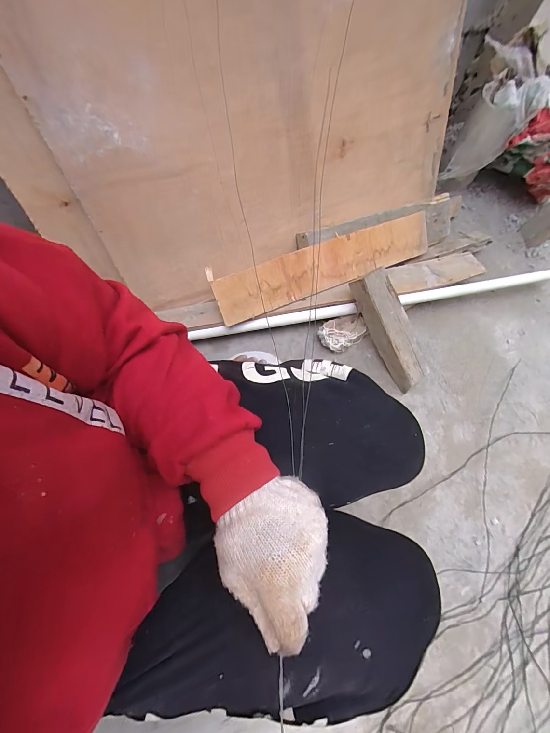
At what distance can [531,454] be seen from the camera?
60.0cm

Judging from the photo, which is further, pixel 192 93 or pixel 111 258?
pixel 111 258

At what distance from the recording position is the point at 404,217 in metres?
0.644

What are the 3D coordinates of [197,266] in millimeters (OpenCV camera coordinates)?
(-146, -188, 591)

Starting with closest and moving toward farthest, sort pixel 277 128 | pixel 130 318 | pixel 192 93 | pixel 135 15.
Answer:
pixel 130 318
pixel 135 15
pixel 192 93
pixel 277 128

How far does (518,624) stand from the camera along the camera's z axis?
1.660 ft

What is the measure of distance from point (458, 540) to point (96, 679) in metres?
0.571

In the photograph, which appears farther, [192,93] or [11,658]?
[192,93]

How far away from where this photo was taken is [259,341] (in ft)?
2.057

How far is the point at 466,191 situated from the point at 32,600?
1.025 metres

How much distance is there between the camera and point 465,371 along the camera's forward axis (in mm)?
650

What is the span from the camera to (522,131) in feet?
2.050

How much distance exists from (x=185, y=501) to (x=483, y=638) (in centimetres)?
55.4

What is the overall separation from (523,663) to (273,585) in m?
0.577

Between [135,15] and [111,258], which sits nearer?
[135,15]

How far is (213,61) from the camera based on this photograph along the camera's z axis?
443 millimetres

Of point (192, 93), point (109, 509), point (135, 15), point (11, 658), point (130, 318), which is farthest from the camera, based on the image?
point (192, 93)

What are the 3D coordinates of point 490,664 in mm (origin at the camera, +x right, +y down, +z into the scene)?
(340, 470, 495)

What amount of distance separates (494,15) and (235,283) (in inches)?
30.08

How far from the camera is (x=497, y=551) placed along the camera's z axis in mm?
543

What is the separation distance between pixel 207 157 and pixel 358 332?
1.320 feet

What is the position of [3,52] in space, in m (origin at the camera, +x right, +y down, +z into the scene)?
(-0.328, -0.378, 0.378)

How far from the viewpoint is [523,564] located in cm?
53.5
